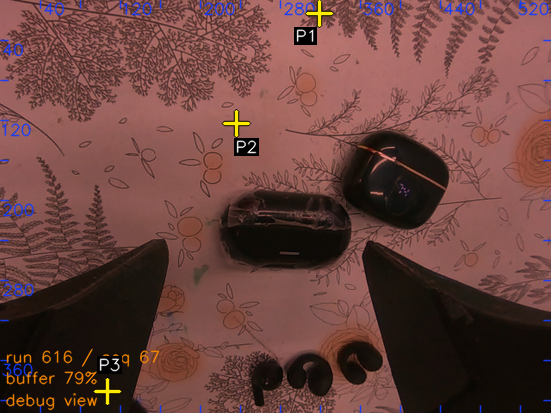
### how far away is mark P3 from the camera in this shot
0.098 m

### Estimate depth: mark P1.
0.163 m

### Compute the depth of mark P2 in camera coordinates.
0.169 m

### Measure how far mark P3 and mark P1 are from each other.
0.178 m

